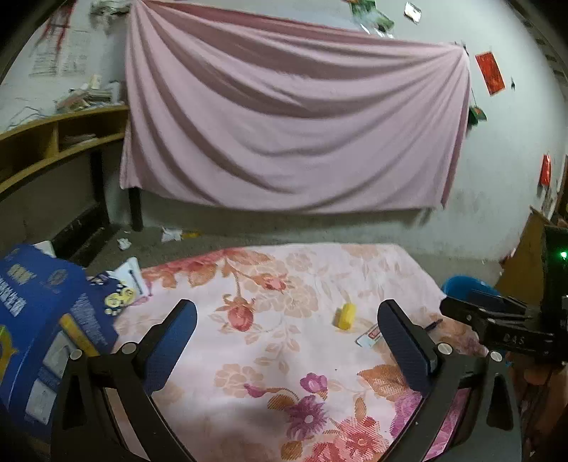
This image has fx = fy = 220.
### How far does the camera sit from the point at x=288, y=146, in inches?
35.6

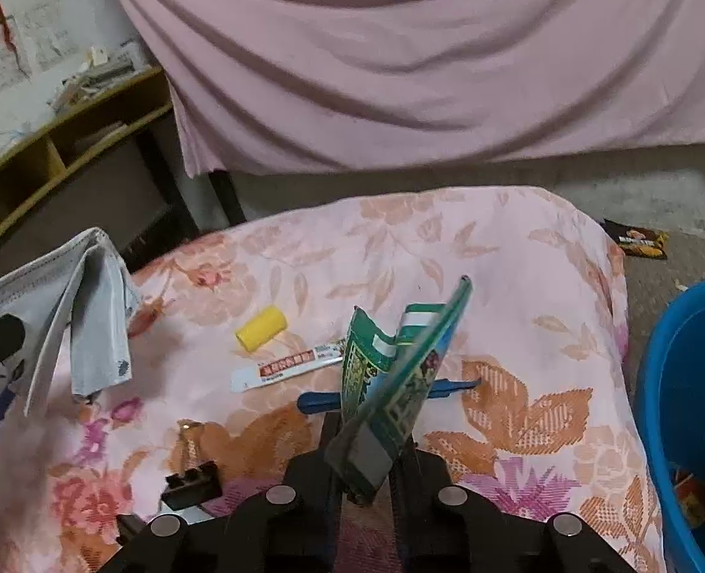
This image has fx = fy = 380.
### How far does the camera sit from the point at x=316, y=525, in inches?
2.7

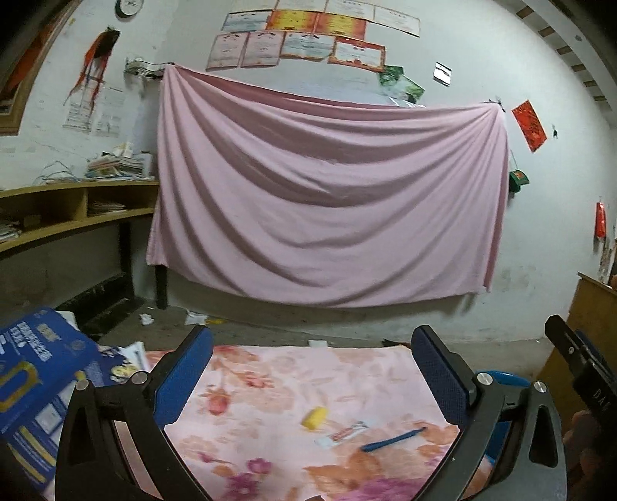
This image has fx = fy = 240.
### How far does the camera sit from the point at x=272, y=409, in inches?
8.9

